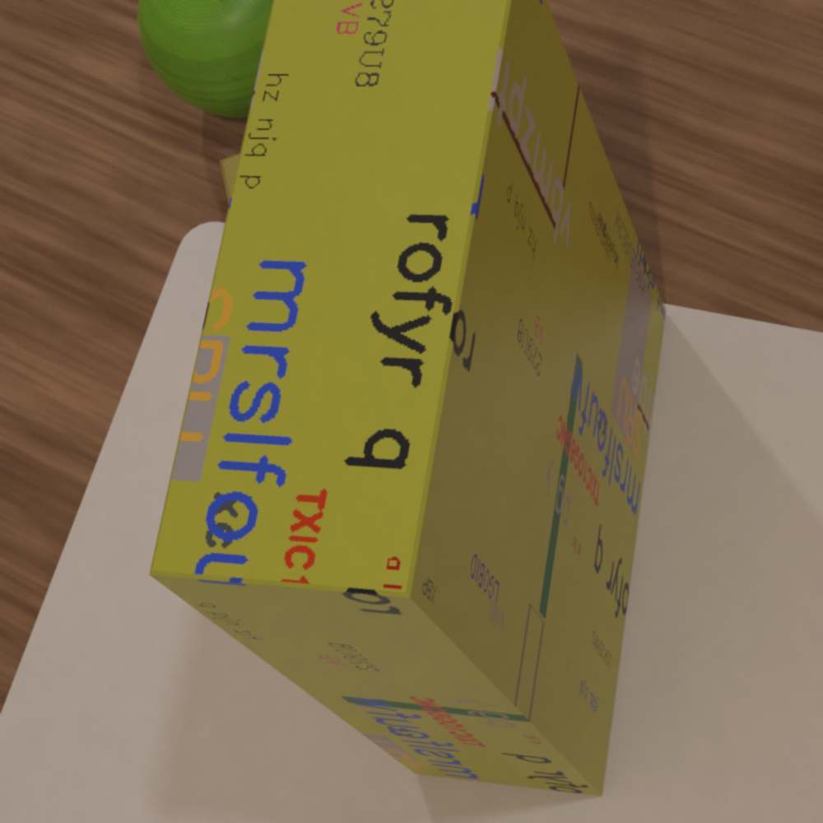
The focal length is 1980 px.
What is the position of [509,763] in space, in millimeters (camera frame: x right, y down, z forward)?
(27, 98, 550)

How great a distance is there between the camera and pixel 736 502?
0.60 meters

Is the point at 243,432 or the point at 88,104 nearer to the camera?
the point at 243,432

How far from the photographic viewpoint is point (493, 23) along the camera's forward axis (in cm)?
43.8

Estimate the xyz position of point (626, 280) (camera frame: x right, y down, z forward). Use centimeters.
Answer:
(6.2, -3.8, 57.0)

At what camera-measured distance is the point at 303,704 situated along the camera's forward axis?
61.3 cm

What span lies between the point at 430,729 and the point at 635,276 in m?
0.15

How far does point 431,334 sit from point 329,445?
0.03 m

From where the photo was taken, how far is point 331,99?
1.451ft

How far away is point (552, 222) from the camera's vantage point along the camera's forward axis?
485 millimetres

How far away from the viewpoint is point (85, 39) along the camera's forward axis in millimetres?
737

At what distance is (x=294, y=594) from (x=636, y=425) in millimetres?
211

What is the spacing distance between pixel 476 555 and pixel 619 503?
147 millimetres

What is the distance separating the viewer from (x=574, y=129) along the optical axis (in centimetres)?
50.1

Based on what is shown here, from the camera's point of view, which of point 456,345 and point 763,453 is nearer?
point 456,345

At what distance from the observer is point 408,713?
0.51m

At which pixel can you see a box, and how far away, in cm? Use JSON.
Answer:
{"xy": [424, 391], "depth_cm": 40.9}

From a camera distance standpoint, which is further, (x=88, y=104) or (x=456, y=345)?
(x=88, y=104)
